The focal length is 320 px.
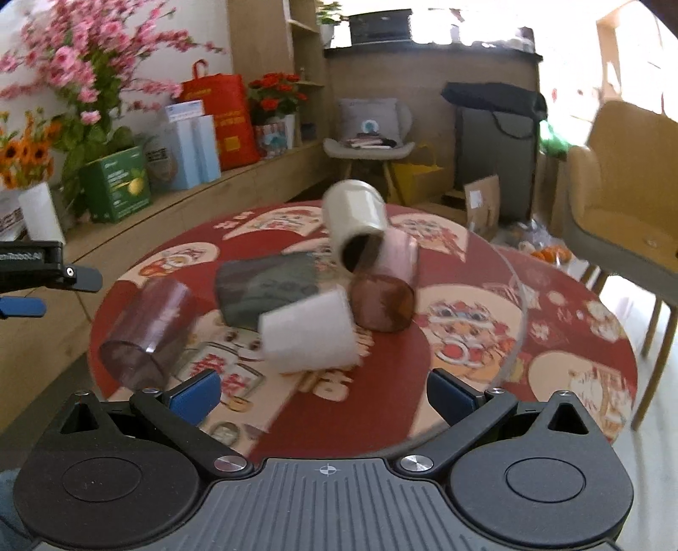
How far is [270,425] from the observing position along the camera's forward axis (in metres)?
0.205

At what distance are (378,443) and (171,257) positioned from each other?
42.5cm

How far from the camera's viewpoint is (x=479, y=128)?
1.310m

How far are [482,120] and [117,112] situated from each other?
1.624 metres

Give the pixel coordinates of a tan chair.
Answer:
(626, 190)

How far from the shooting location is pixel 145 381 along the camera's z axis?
0.236m

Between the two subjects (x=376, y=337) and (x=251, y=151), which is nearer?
(x=376, y=337)

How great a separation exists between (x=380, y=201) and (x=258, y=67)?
148.7cm

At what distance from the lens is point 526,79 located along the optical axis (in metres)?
1.191

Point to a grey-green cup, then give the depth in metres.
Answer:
[265,288], 0.266 metres

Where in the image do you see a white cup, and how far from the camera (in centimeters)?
(311, 334), 21.7 centimeters

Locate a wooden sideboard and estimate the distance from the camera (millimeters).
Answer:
(178, 211), 863 millimeters

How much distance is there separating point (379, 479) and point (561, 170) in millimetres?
1857

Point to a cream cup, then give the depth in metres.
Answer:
[356,223], 0.333 metres

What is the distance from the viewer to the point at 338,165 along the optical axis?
1953 millimetres

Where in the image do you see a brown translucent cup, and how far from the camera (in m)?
(385, 288), 0.254 m

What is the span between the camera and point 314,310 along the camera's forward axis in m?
0.222

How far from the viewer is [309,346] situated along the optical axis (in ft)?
0.717

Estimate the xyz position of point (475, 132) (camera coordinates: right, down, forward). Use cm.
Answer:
(75.3, -83.5, 133.3)

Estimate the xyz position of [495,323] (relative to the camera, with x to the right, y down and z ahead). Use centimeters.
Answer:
(16.4, 2.7, 27.9)

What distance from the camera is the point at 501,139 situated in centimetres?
127.5

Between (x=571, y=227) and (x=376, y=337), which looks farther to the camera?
(x=571, y=227)
